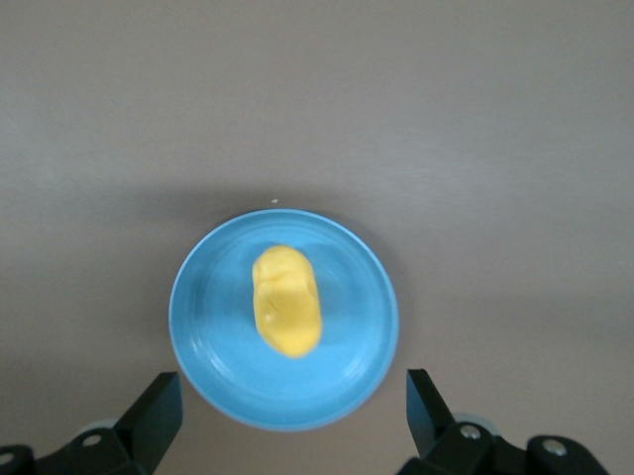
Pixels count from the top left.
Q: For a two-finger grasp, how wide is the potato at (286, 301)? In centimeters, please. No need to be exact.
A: 5
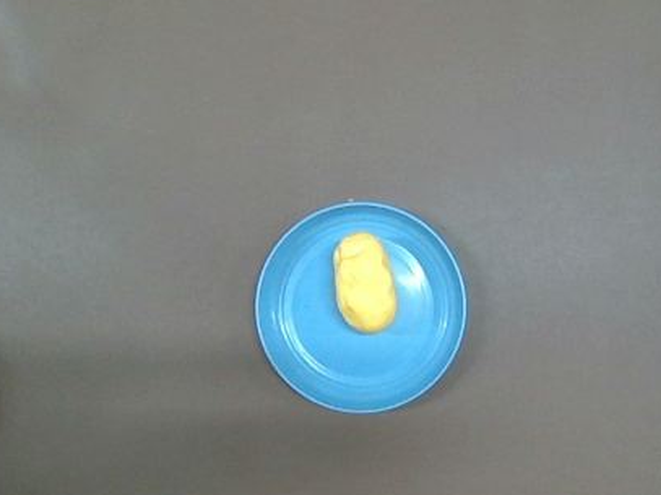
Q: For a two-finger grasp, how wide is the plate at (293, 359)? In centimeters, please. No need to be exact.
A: 20
